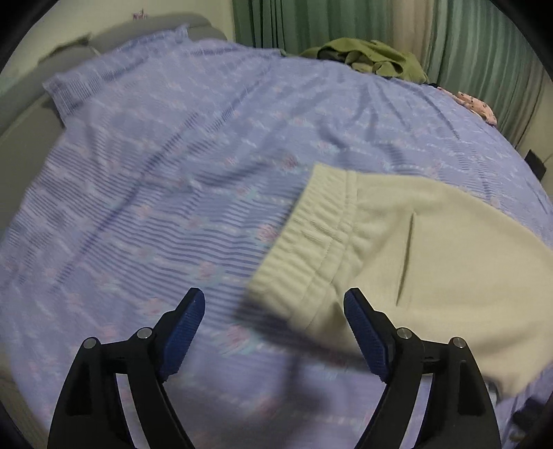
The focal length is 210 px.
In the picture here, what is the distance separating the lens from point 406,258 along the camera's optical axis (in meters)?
0.158

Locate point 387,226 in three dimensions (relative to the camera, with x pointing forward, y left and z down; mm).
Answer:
(168, -99, -7)

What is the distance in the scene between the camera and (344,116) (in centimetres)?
32.2

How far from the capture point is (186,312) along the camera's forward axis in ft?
0.281

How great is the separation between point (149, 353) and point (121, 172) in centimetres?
31.3

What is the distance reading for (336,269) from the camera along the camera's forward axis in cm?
14.1

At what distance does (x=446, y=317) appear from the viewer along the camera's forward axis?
0.125 metres

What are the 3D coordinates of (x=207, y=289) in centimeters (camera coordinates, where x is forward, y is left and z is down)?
(18.2, 6.0, 4.9)

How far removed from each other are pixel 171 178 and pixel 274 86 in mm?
365

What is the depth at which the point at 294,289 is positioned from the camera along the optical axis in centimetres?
13.2

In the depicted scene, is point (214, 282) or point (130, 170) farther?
point (130, 170)

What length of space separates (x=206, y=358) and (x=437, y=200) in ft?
0.941

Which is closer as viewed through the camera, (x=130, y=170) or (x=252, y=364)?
(x=252, y=364)

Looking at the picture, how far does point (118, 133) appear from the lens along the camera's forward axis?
263mm

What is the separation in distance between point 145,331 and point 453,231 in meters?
0.278

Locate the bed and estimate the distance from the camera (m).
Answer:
(145, 193), 0.254 m

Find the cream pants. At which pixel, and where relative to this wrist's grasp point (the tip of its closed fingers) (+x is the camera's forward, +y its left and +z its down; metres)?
(432, 249), offset (0.037, -0.158, -0.021)

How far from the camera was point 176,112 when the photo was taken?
0.303m

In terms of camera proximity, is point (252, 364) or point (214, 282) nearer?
point (252, 364)
